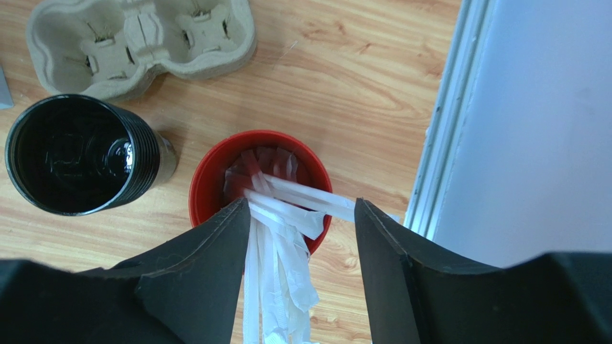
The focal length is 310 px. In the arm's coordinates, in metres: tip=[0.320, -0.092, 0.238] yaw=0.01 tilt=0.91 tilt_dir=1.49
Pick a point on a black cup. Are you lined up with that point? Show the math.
Black cup: at (88, 156)
Spot straight below the gripper: (288, 194)
Gap right in the picture ≈ -0.186 m
Gap up in the picture ≈ 0.034 m
Picture right, in the arm's axes = (cos(yaw), sin(yaw)) = (cos(0.01), sin(0.01)) = (1.000, 0.010)
Picture up, in the arm's axes = (-sin(yaw), cos(yaw)) = (-0.010, 1.000)
Move = gap right * picture right + gap up * picture up = -0.186 * (1.000, 0.010) + 0.034 * (-0.010, 1.000) = (-0.186, 0.032) m
Goal = tip + move = (0.320, -0.092) + (-0.186, 0.032) = (0.134, -0.060) m
Length of the move = sqrt((-0.186)^2 + 0.032^2) = 0.189 m
Lined up (within 0.02 m)? 0.189 >= 0.02, so no
